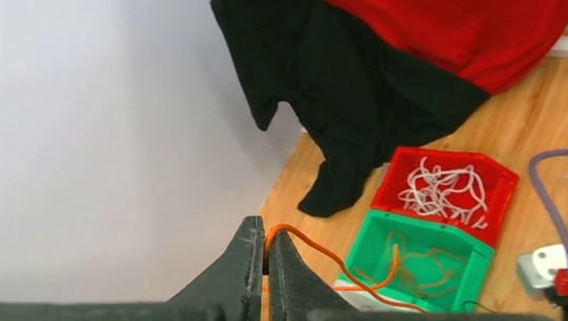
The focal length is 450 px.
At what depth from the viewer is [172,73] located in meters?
0.777

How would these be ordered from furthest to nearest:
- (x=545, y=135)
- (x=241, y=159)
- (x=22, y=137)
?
(x=241, y=159) > (x=545, y=135) > (x=22, y=137)

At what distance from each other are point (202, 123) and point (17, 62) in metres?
0.320

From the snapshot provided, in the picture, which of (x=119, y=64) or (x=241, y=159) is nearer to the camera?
(x=119, y=64)

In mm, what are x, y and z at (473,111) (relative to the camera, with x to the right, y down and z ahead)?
(325, -84, 792)

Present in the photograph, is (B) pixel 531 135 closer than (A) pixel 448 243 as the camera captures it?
No

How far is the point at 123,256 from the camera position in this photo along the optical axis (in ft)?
2.478

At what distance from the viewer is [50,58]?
0.637 metres

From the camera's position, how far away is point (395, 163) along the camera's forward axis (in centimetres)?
74.0

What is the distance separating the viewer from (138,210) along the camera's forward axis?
76.6 centimetres

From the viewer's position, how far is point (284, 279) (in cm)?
9.4

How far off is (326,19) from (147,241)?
48.3 cm

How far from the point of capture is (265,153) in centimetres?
95.4

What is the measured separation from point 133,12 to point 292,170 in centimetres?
44.7

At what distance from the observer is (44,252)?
66.3cm

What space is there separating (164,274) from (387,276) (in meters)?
0.397

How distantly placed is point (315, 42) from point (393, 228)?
12.67 inches

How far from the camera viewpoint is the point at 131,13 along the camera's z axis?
71.3cm

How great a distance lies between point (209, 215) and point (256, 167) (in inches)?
5.73

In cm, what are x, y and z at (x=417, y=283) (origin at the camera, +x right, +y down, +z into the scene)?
(20.0, 18.6, 68.0)

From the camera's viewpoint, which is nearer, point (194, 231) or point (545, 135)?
point (545, 135)

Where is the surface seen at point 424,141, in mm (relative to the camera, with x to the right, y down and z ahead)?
(251, -33, 820)

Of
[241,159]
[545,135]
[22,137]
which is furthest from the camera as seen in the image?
[241,159]
